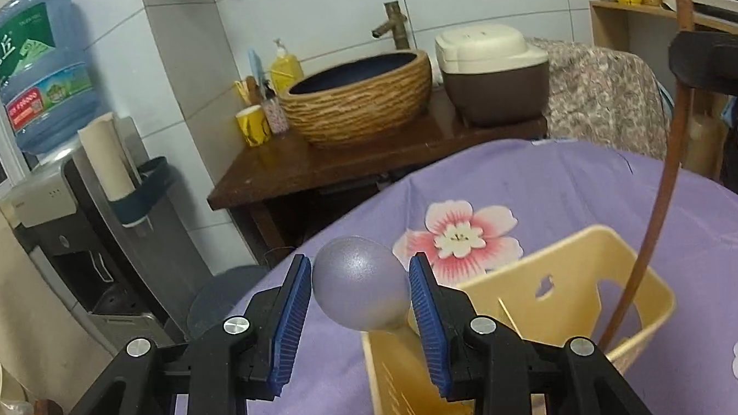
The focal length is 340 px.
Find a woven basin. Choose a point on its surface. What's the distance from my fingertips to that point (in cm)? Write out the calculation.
Where the fingertips would meet: pixel (360, 264), depth ~ 13.1 cm
Woven basin: pixel (360, 100), depth ~ 66.3 cm
Forward = object depth - fingertip depth = 66.3 - 13.1 = 53.2 cm
Right of the fingertips ~ -0.1 cm
Down from the fingertips ~ -18.8 cm
Distance = sqrt(forward**2 + right**2 + down**2) = sqrt(53.2**2 + (-0.1)**2 + (-18.8)**2) = 56.4 cm
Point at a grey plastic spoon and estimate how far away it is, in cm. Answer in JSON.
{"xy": [360, 290], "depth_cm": 11.6}
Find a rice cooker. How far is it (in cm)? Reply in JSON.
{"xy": [492, 72], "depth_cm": 56.9}
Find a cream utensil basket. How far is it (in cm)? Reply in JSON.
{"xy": [592, 252], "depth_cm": 15.3}
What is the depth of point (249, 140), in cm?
96.8
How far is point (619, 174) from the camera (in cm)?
38.3
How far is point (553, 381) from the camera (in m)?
0.061
